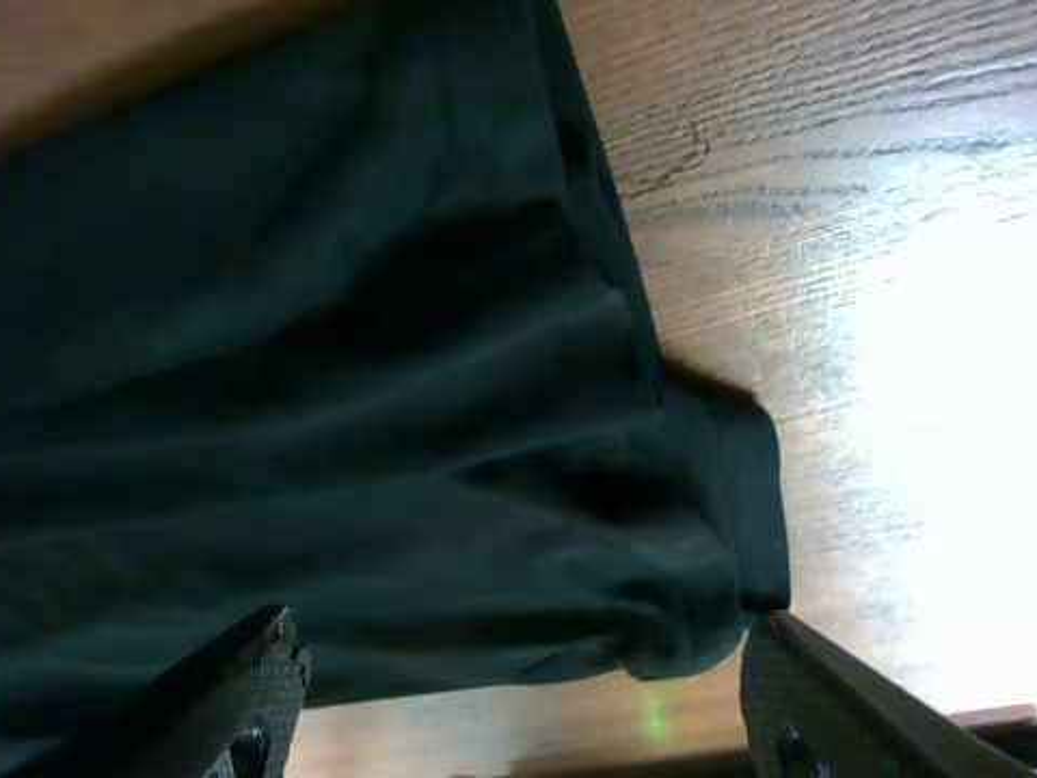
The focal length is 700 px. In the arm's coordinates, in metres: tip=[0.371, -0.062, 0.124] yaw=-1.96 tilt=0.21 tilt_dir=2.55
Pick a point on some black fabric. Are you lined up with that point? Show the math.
Black fabric: at (247, 353)
Where the gripper would land: (540, 286)
Error right in the image ≈ -0.088 m
Error up in the image ≈ -0.032 m
Image right, in the arm's axes = (cos(yaw), sin(yaw)) = (cos(-1.96), sin(-1.96)) = (-0.379, -0.925)
Image up, in the arm's axes = (-sin(yaw), cos(yaw)) = (0.925, -0.379)
Move = error right × image right + error up × image up = -0.088 × (-0.379, -0.925) + (-0.032) × (0.925, -0.379) = (0.004, 0.094) m
Goal = tip + move = (0.371, -0.062) + (0.004, 0.094) = (0.375, 0.032) m
Distance to move = √(0.004² + 0.094²) = 0.094 m
Lined up (within 0.02 m)? 0.094 ≥ 0.02, so no
